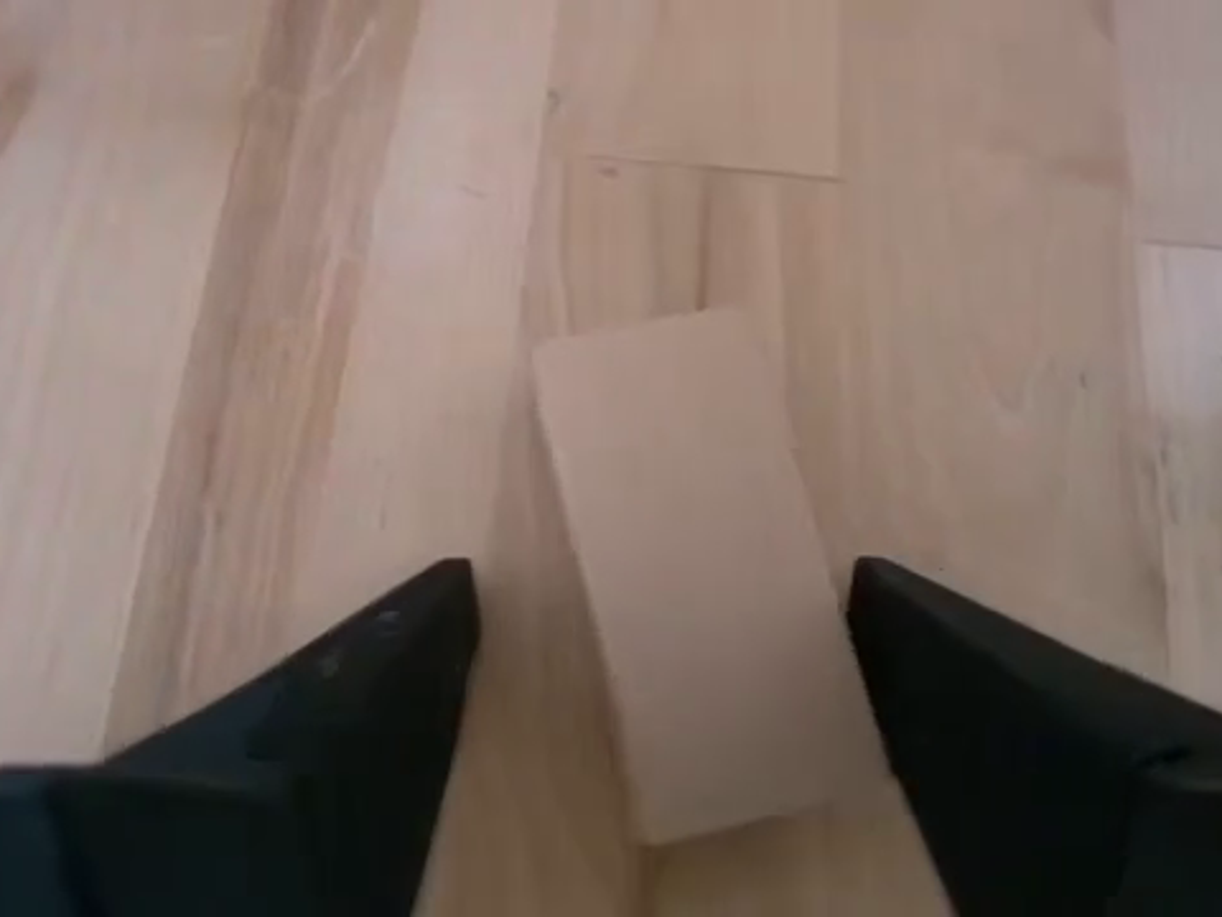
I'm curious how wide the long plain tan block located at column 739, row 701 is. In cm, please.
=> 2.8 centimeters
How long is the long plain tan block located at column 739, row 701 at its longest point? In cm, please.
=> 5.9 centimeters
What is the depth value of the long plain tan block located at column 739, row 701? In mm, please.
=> 93 millimeters
